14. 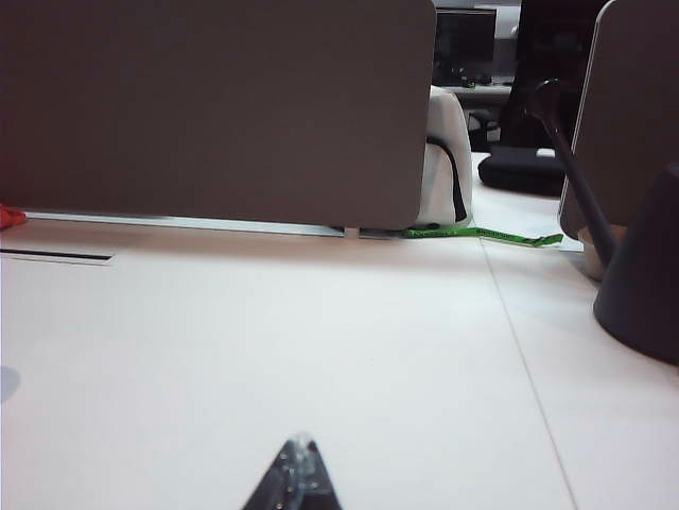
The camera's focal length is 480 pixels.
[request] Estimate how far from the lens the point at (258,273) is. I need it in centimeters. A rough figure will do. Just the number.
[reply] 63
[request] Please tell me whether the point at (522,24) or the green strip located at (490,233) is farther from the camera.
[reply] point at (522,24)
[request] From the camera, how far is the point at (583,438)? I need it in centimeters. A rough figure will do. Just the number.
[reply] 37
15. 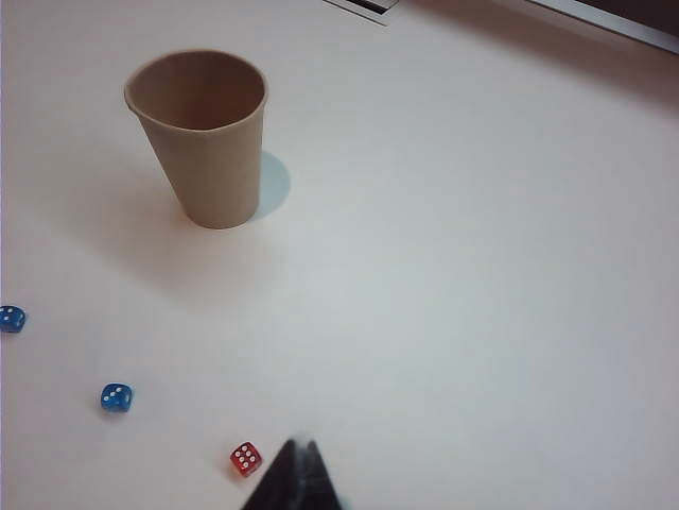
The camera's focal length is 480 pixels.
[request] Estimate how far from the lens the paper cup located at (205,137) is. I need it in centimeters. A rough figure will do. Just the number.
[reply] 25
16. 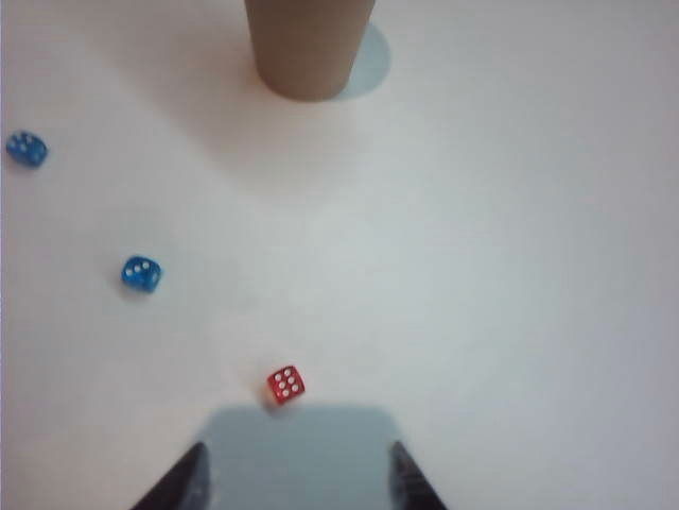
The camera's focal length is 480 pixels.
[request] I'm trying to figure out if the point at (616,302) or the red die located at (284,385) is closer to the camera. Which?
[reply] red die located at (284,385)
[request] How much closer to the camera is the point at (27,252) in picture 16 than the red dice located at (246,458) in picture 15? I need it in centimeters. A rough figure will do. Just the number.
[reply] 3
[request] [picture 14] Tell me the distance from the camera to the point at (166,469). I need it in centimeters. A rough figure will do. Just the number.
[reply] 34
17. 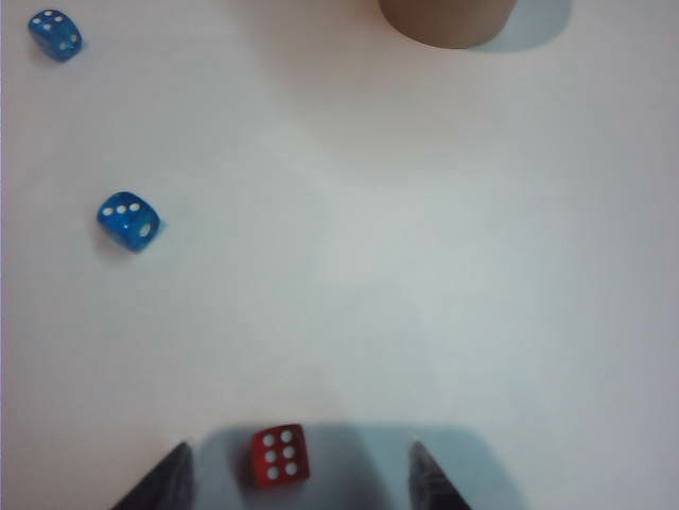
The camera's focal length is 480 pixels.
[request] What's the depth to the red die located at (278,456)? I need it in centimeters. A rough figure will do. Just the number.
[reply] 11
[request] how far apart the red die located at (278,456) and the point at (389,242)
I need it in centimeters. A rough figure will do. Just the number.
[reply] 7
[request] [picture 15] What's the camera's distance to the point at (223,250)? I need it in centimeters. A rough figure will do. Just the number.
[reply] 32
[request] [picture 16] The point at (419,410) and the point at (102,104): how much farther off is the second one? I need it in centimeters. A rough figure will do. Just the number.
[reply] 4
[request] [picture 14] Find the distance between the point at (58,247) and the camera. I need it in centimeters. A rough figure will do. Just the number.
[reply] 69
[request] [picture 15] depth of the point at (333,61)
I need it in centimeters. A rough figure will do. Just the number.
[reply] 45
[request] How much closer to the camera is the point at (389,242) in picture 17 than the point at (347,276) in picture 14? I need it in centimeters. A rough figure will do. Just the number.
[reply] 48
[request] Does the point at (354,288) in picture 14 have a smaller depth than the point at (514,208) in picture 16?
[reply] No.
